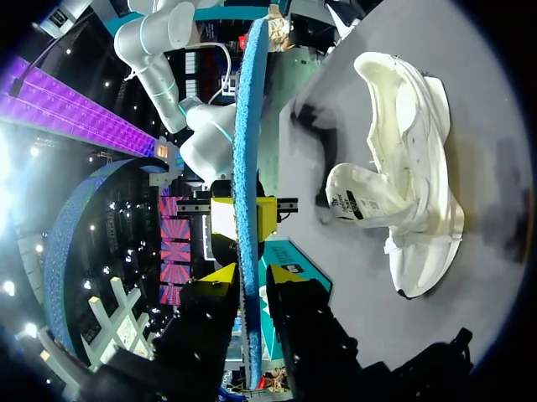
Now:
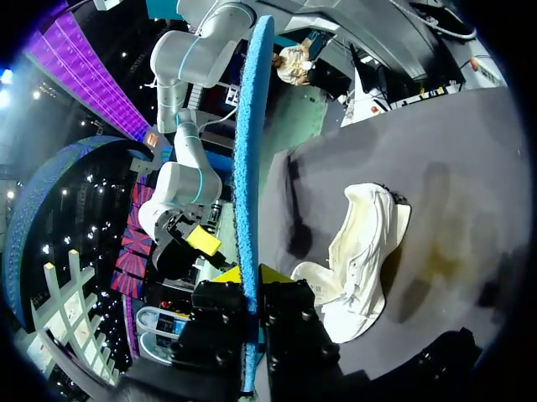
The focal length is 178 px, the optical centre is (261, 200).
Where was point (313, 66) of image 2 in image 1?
[291, 27]
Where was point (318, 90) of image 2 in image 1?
[306, 50]
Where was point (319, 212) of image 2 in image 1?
[342, 140]
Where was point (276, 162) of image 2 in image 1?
[284, 119]
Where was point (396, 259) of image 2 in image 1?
[454, 148]
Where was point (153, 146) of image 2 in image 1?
[166, 157]
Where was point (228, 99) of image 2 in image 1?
[224, 90]
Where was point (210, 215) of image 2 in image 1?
hidden
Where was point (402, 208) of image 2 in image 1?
[432, 81]
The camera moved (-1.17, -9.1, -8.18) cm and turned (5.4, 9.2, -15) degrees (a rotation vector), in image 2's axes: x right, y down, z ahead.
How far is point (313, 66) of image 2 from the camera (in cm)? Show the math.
In image 1: (291, 27)
Lens distortion: too large to triangulate
Estimated depth ~ 140.5 cm
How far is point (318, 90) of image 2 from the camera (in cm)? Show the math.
In image 1: (306, 50)
Lens distortion: too large to triangulate
Estimated depth ~ 227.6 cm
